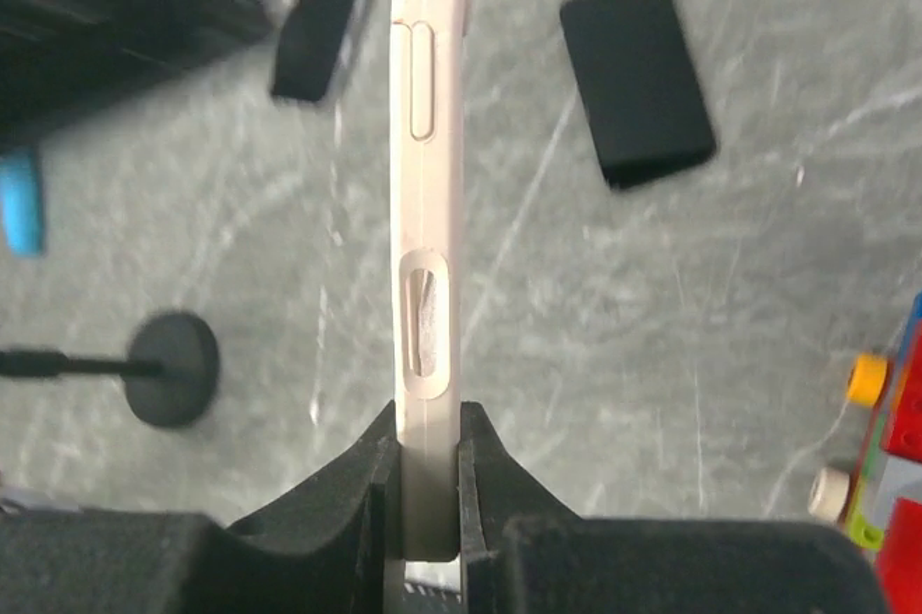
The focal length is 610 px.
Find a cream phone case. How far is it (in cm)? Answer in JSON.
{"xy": [420, 196], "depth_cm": 10.8}
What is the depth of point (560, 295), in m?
0.411
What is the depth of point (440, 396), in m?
0.114
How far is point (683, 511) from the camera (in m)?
0.367
